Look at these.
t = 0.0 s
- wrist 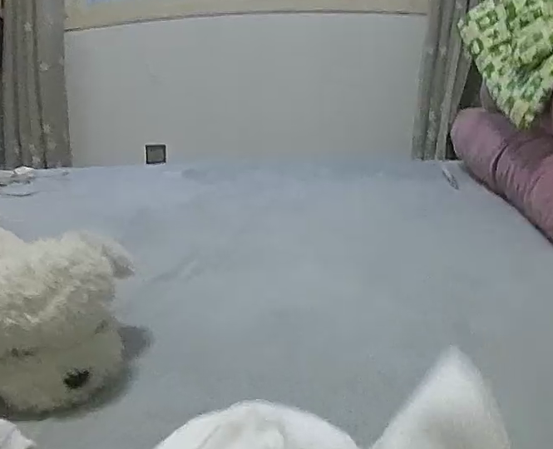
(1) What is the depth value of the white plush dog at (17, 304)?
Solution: 39 centimetres
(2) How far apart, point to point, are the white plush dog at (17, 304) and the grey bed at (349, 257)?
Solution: 40 centimetres
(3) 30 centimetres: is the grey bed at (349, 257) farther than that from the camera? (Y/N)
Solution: Y
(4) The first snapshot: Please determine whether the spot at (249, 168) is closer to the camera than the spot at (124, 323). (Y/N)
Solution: N
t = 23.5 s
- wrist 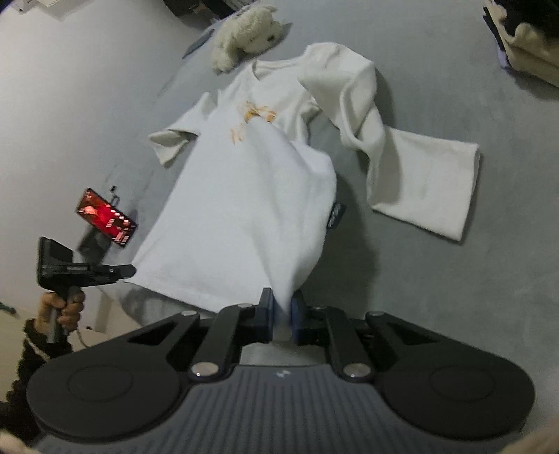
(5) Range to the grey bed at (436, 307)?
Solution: 15 centimetres
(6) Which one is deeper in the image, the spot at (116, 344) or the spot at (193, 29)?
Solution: the spot at (193, 29)
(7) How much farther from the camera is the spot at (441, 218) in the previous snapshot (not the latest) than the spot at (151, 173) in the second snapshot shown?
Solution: 28 centimetres
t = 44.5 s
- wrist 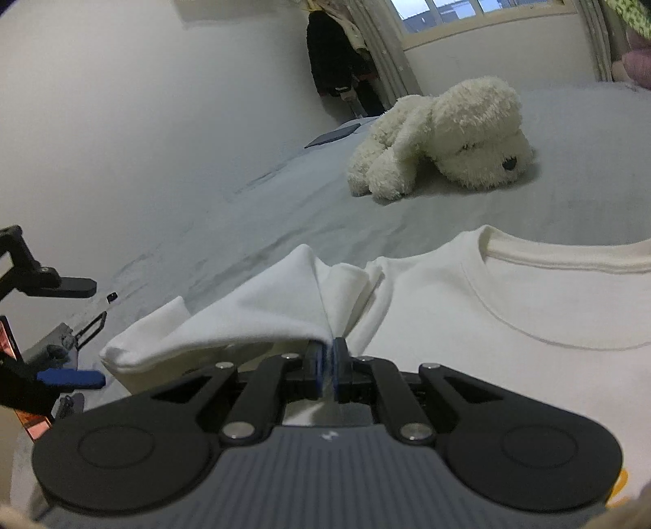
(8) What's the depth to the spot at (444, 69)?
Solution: 173 centimetres
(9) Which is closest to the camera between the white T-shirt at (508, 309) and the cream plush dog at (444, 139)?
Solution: the white T-shirt
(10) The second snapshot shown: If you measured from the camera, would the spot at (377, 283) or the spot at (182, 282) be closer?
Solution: the spot at (377, 283)
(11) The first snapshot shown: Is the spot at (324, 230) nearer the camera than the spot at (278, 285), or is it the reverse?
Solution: the spot at (278, 285)
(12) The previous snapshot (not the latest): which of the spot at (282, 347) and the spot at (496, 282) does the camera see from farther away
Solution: the spot at (282, 347)
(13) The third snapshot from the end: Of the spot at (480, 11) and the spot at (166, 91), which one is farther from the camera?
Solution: the spot at (166, 91)
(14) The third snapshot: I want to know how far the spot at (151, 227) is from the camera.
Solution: 133 centimetres
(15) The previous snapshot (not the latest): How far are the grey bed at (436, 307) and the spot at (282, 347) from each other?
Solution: 13 centimetres
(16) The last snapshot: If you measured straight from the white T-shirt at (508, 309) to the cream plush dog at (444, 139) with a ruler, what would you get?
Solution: 21 centimetres
